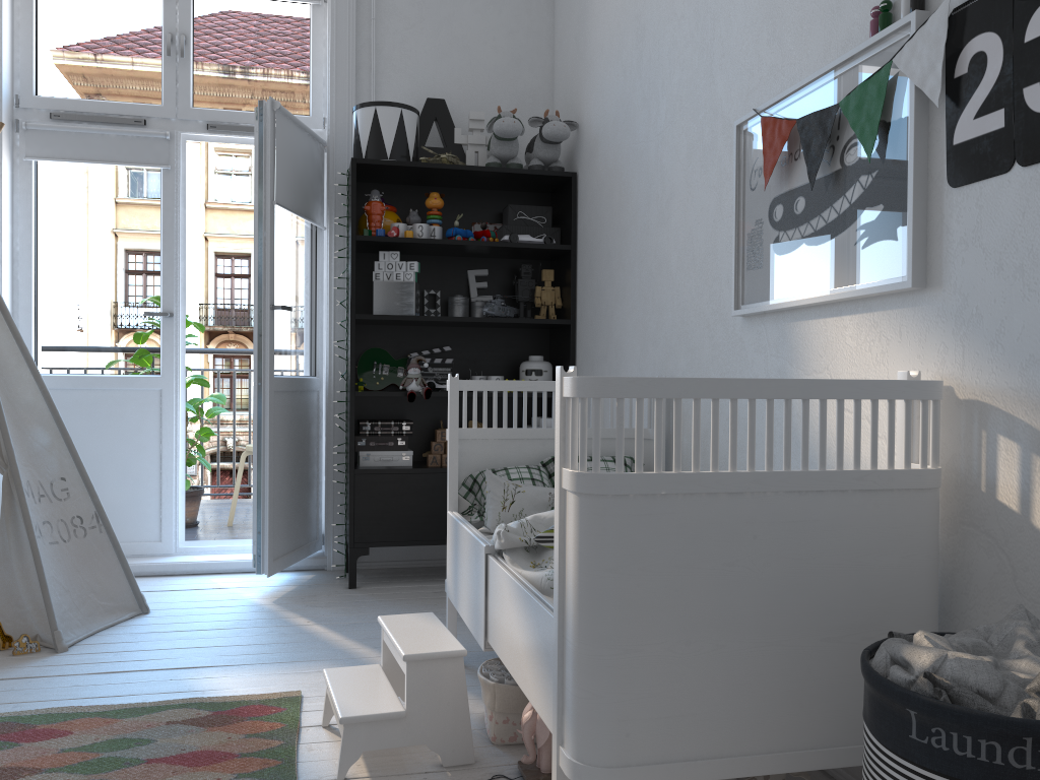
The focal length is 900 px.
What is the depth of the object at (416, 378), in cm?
355.6
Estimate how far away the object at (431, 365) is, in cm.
383.5
